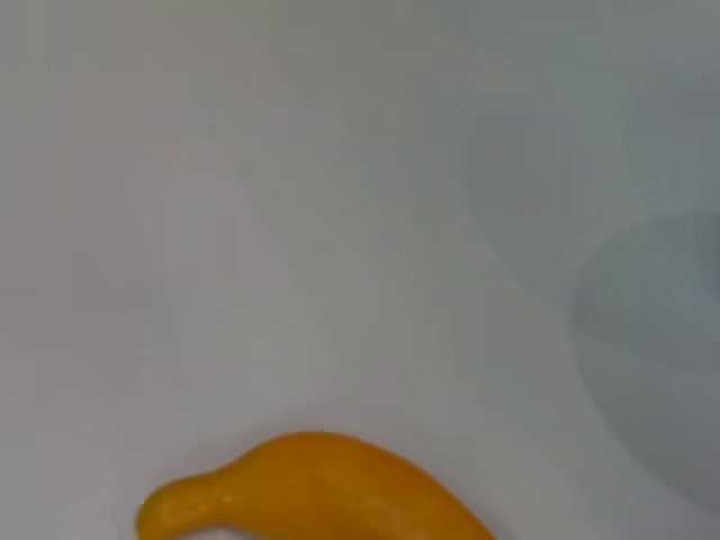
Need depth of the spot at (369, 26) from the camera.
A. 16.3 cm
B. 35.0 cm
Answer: B
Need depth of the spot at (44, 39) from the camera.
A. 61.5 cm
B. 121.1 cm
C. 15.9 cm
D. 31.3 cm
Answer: D
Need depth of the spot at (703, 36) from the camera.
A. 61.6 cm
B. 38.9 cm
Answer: B
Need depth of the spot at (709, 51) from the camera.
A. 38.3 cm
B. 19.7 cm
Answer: A
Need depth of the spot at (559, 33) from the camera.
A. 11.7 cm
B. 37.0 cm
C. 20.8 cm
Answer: B
